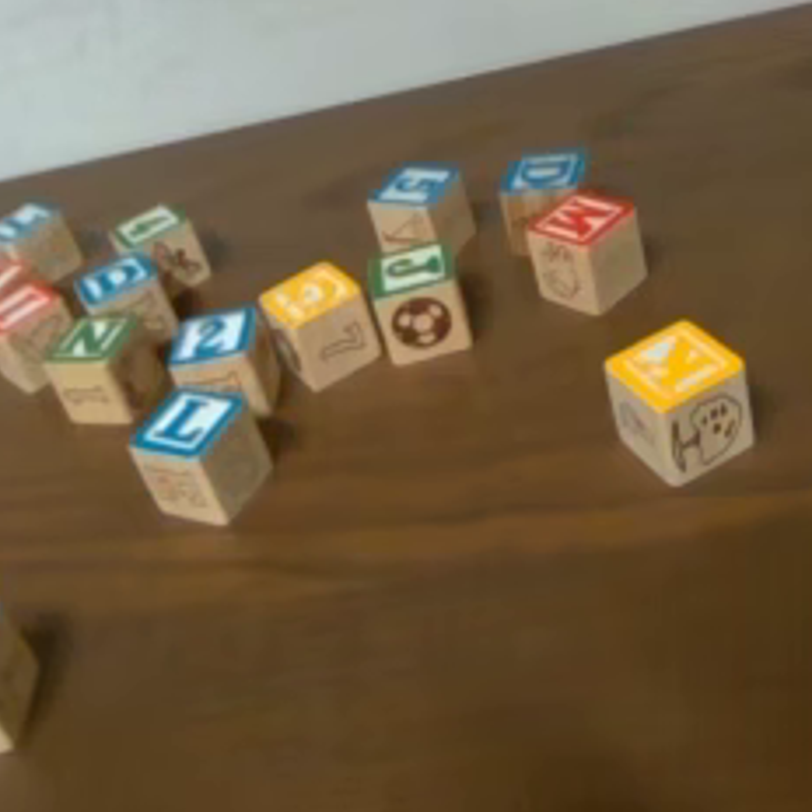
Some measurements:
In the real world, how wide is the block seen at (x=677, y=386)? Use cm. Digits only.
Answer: 4.1
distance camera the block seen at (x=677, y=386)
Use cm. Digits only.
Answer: 31.6
